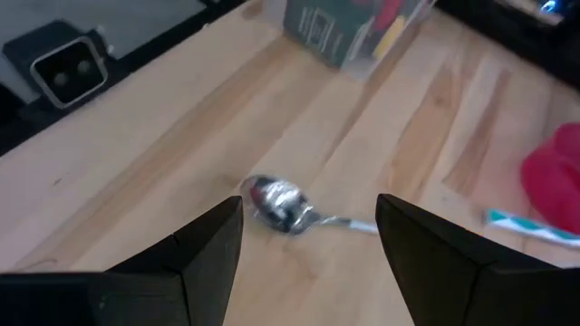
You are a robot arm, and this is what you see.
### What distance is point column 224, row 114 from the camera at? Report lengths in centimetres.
26.4 cm

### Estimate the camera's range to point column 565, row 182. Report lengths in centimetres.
26.0 cm

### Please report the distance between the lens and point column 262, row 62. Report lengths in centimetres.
30.5 cm

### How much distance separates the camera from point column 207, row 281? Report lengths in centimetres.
7.1 cm

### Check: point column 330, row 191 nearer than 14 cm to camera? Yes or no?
no

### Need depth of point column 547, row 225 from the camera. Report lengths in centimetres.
28.0 cm

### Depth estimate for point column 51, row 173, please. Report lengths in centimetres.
20.9 cm

